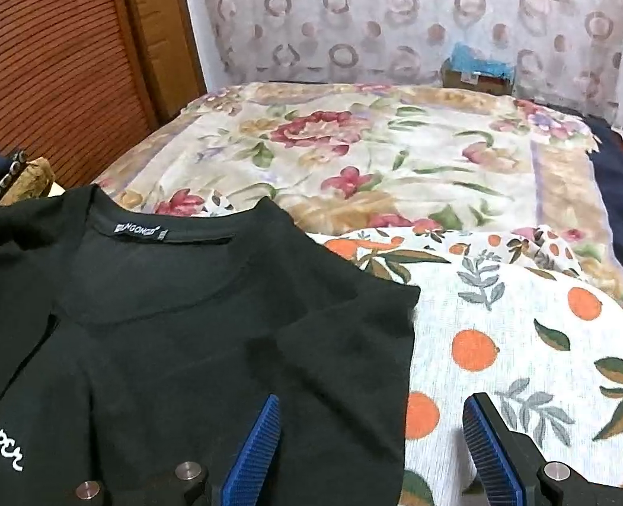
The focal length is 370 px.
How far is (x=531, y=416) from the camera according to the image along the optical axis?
0.354ft

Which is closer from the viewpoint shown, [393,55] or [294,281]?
[294,281]

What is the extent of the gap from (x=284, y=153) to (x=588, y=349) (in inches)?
32.86

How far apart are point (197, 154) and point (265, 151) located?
18.8 centimetres

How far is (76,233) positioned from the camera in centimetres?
23.9

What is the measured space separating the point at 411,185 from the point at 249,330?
634 millimetres

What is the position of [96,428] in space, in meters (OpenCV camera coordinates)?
(-0.097, 0.070, 0.128)

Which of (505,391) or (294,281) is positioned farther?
(294,281)

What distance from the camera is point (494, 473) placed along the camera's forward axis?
6.8 centimetres

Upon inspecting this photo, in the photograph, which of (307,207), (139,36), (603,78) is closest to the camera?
(307,207)

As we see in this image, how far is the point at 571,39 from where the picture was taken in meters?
1.103

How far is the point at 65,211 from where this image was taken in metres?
0.243

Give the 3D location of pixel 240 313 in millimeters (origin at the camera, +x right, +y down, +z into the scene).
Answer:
(-32, 26, 162)

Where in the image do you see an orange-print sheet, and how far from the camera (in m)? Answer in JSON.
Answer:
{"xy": [522, 365], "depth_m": 0.123}

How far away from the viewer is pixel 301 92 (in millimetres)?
1159

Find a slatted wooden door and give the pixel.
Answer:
(18, 51)

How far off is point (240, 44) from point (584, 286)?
6.473 feet

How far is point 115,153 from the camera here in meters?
0.977

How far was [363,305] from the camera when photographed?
14.4cm
